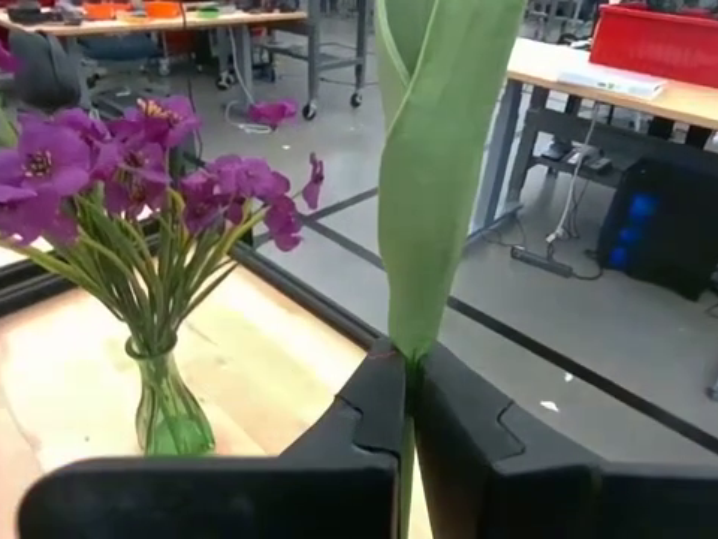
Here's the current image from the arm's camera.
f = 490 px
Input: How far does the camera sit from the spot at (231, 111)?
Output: about 375.6cm
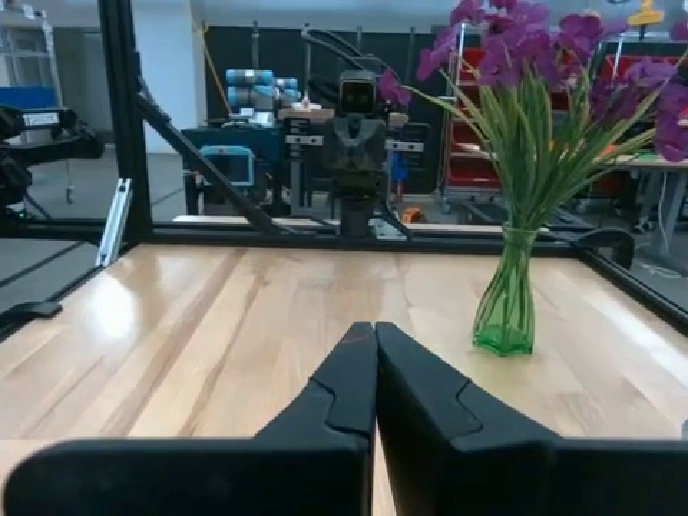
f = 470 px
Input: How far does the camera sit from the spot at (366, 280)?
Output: about 64.5cm
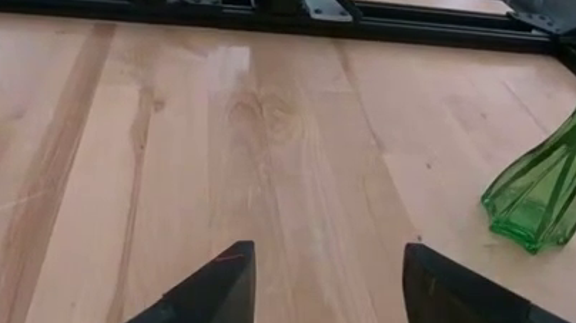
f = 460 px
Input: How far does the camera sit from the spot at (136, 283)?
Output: about 25.6cm
